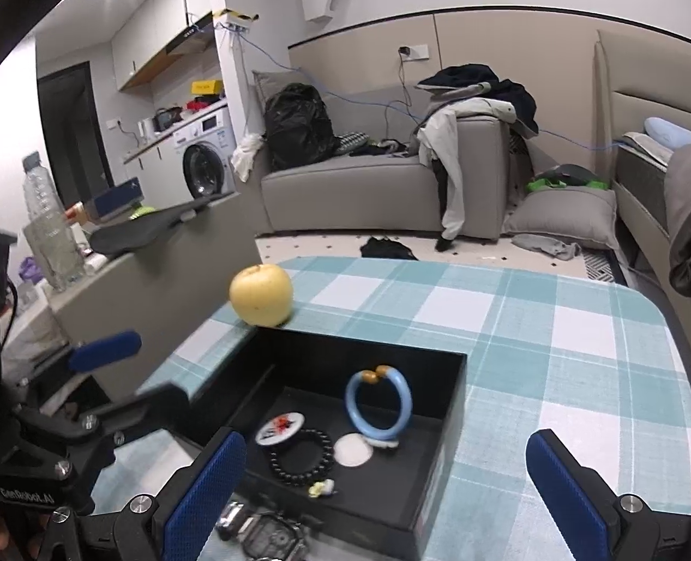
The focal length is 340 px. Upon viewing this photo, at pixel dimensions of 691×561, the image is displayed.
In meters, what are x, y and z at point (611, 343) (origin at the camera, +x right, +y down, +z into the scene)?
(0.266, 0.053, 0.256)

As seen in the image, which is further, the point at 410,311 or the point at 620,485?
the point at 410,311

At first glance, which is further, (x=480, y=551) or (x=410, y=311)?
(x=410, y=311)

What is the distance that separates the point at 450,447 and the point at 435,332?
0.549 ft

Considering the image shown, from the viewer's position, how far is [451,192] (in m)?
1.168

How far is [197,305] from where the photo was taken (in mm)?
489

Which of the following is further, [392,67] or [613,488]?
[392,67]

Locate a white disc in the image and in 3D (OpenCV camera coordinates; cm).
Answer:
[353, 450], at (0.3, 12.3, 22.3)

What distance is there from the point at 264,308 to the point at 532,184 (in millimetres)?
1465

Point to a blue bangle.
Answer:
(378, 405)

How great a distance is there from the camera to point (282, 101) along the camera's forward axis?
1494 mm

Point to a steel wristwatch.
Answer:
(263,536)

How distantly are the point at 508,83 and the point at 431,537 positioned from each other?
148.5cm

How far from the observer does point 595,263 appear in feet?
3.322

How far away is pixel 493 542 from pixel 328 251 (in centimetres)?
139.3

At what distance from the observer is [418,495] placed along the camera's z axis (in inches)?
7.20

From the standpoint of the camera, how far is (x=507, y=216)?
132.0 centimetres

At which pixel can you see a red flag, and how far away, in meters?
(279, 427), 0.242 meters

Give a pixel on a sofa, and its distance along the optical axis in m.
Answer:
(378,195), 1.385 m

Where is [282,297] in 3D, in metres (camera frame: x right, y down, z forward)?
(-0.072, 0.019, 0.376)

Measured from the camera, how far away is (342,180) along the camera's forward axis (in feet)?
4.674

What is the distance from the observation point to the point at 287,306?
1.264ft

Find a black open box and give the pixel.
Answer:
(441, 474)
